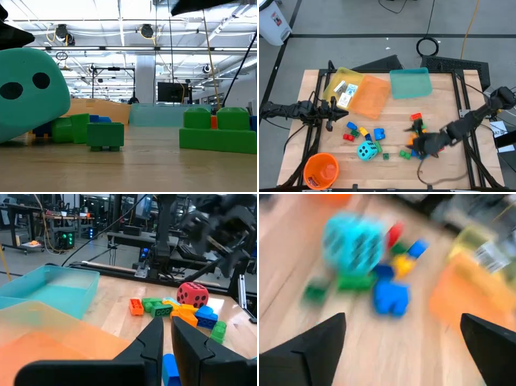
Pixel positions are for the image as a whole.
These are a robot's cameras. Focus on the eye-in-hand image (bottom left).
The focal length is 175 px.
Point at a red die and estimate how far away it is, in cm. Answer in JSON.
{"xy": [192, 293], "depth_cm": 54.2}
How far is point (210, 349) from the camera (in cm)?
6.4
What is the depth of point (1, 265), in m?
2.870
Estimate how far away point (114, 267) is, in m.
0.864
